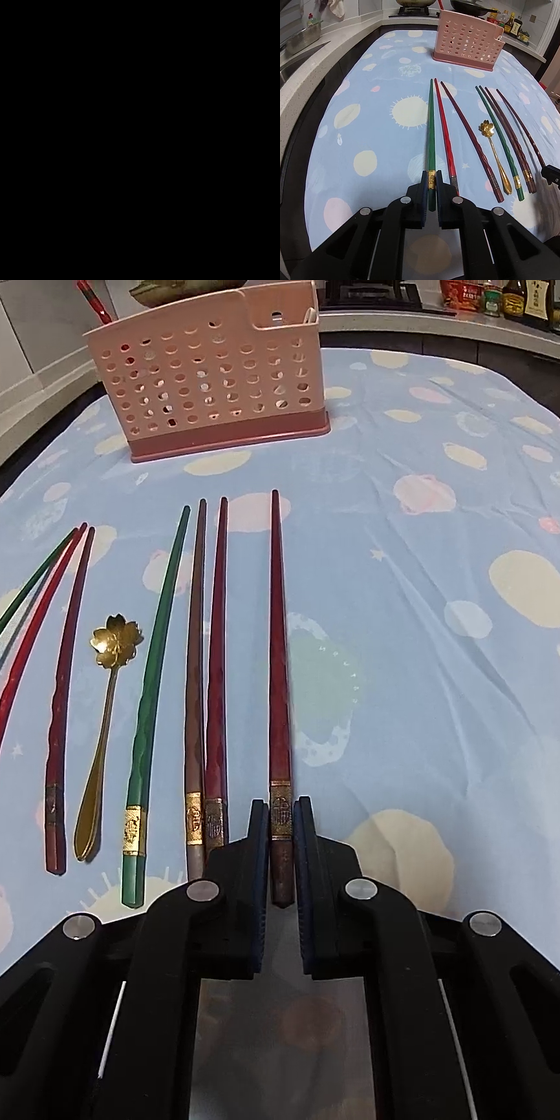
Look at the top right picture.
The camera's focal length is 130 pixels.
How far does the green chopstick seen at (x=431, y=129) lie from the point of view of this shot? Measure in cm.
18.3 centimetres
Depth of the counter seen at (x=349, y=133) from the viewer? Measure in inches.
6.9 inches
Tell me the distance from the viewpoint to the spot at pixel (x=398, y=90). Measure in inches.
8.9 inches
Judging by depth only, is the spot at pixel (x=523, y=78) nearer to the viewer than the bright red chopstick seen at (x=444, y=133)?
No
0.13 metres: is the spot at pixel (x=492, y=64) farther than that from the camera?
Yes
